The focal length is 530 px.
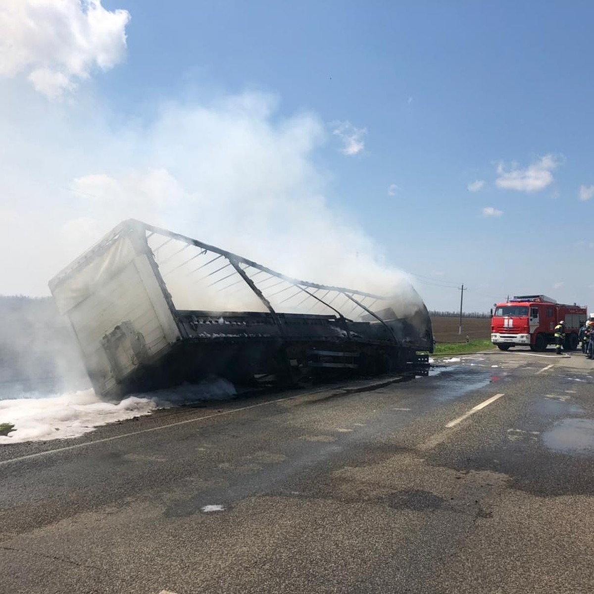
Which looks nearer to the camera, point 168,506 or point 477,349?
point 168,506

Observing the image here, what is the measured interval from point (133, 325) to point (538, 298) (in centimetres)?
2474

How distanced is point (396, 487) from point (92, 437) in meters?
3.83

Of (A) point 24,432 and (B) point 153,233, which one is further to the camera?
(B) point 153,233

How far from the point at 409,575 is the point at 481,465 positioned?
2688 mm

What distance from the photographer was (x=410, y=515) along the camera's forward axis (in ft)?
13.0

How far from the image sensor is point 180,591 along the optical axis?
9.25 ft

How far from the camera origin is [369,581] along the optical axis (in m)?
2.94

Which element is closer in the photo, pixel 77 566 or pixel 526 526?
pixel 77 566

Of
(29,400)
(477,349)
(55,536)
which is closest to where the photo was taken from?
(55,536)

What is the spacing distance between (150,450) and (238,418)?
2100mm

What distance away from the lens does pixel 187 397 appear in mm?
9414

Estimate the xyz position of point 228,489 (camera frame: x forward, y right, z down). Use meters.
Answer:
(4.51, -0.58, 1.64)

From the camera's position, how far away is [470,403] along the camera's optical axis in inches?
370

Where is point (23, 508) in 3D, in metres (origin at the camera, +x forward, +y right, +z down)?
(4.08, -2.11, 1.63)

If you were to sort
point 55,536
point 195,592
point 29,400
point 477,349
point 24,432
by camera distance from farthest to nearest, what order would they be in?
point 477,349 > point 29,400 > point 24,432 > point 55,536 > point 195,592

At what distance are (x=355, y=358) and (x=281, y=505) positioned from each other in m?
8.92

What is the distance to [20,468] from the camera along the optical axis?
5141mm

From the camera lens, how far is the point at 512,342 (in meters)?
26.9

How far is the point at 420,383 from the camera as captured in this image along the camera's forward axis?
1199cm

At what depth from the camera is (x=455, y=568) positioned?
10.2 ft

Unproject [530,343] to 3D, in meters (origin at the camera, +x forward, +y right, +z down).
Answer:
(26.61, 11.76, 2.33)

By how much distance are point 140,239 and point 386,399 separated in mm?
5214
